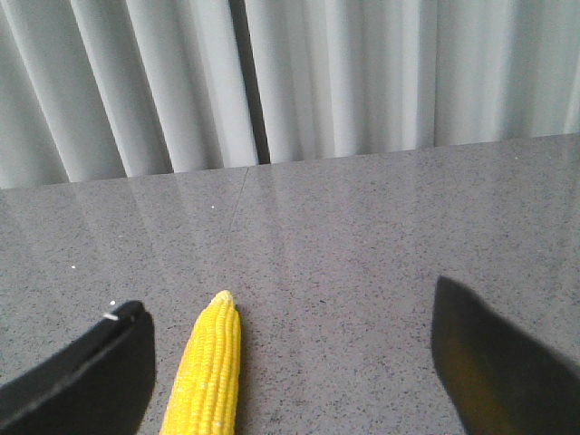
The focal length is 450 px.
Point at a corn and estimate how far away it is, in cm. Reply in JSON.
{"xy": [204, 394], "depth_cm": 31.9}
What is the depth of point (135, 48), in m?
0.719
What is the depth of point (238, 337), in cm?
39.1
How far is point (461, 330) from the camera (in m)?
0.099
